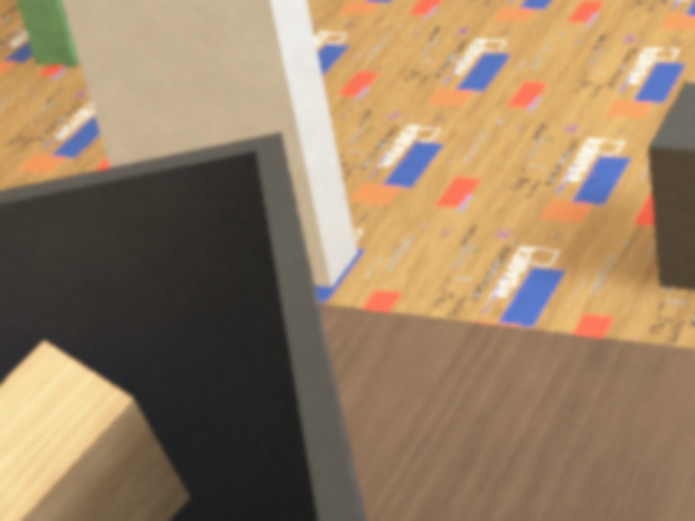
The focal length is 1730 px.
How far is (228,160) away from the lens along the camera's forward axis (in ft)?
2.056

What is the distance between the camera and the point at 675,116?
2.338 m

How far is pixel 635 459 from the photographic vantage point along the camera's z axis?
784mm

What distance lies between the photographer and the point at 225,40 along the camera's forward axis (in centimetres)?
237.9
